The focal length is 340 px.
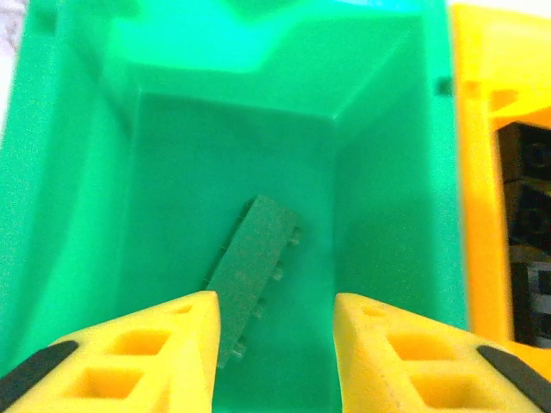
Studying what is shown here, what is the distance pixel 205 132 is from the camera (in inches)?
6.50

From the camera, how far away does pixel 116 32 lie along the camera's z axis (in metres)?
0.12

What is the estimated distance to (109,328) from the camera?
0.07 metres

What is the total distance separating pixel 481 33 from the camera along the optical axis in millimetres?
110

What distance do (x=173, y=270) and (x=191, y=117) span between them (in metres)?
0.07

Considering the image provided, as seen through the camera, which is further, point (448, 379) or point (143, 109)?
point (143, 109)

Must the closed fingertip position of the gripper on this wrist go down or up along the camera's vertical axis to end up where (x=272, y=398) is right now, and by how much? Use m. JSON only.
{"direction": "down", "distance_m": 0.057}

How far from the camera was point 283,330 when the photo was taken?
15.6cm

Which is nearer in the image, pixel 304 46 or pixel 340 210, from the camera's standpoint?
pixel 304 46

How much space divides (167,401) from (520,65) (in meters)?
0.16

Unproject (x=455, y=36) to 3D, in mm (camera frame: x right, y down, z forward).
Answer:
(58, -55, 108)

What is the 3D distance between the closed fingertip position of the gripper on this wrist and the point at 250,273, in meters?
0.03

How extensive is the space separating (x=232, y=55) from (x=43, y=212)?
0.294 ft

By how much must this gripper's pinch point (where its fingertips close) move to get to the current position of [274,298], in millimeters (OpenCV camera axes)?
(-1, 14, 63)

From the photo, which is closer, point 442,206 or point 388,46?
point 442,206

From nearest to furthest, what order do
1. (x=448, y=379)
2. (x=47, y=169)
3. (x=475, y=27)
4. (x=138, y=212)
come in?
(x=448, y=379)
(x=47, y=169)
(x=475, y=27)
(x=138, y=212)

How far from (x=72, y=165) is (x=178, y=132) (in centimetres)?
7.3

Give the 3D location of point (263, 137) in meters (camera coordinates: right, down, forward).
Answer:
(-0.006, -0.034, 0.171)

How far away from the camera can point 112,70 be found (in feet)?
0.39

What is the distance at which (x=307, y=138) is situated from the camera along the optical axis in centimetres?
17.5

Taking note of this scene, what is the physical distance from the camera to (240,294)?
0.410 feet

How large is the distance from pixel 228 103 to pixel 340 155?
0.06 m

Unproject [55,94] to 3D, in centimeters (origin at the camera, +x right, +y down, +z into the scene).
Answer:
(-5.3, -2.7, 8.1)

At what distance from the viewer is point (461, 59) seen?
10.7 centimetres

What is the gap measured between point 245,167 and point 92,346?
114 mm

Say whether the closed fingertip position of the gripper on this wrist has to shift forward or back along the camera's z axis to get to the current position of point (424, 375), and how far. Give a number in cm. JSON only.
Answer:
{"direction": "back", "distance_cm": 3.7}

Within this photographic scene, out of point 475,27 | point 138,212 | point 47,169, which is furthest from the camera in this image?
point 138,212
